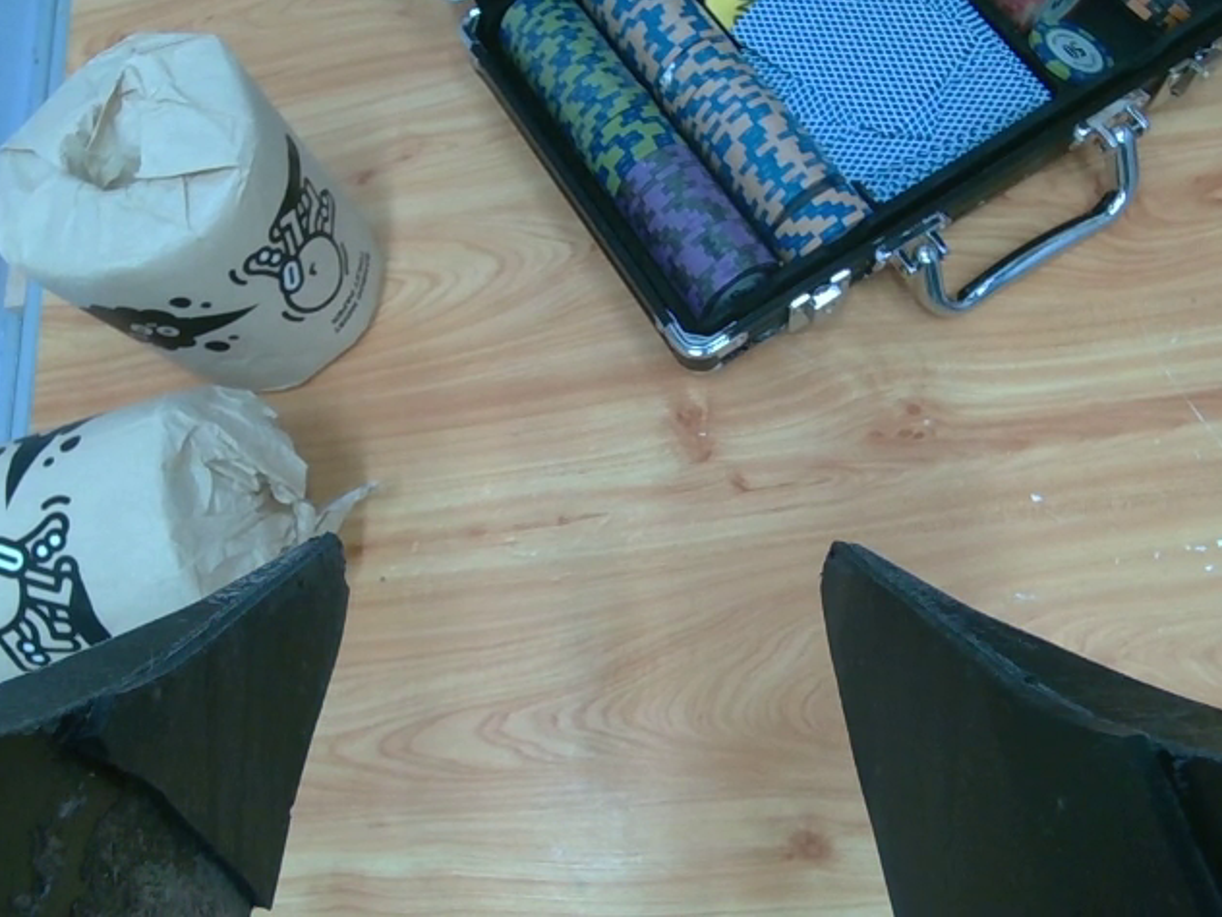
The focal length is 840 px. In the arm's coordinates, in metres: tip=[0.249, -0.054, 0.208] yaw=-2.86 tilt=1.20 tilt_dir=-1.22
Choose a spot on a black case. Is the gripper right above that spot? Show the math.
Black case: at (1097, 113)
Spot straight below the gripper: (668, 648)
Gap right in the picture ≈ 0.178 m
Gap up in the picture ≈ 0.204 m
Picture right, in the arm's axes = (cos(yaw), sin(yaw)) = (cos(-2.86), sin(-2.86)) = (-0.961, -0.278)
Picture up, in the arm's axes = (-sin(yaw), cos(yaw)) = (0.278, -0.961)
Move = gap right × picture right + gap up × picture up = 0.178 × (-0.961, -0.278) + 0.204 × (0.278, -0.961) = (-0.114, -0.246) m
Goal = tip + move = (0.249, -0.054) + (-0.114, -0.246) = (0.135, -0.300) m
Length of the move = √((-0.114)² + (-0.246)²) = 0.271 m
Lined up (within 0.02 m)? 0.271 ≥ 0.02, so no
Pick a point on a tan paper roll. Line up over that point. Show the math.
Tan paper roll: at (55, 538)
Spot straight below the gripper: (668, 648)
Gap right in the picture ≈ -0.195 m
Gap up in the picture ≈ 0.027 m
Picture right, in the arm's axes = (cos(yaw), sin(yaw)) = (cos(-2.86), sin(-2.86)) = (-0.961, -0.278)
Picture up, in the arm's axes = (-sin(yaw), cos(yaw)) = (0.278, -0.961)
Move = gap right × picture right + gap up × picture up = -0.195 × (-0.961, -0.278) + 0.027 × (0.278, -0.961) = (0.195, 0.028) m
Goal = tip + move = (0.249, -0.054) + (0.195, 0.028) = (0.444, -0.026) m
Length of the move = √(0.195² + 0.028²) = 0.197 m
Lined up to begin with (within 0.02 m)? 0.197 ≥ 0.02, so no
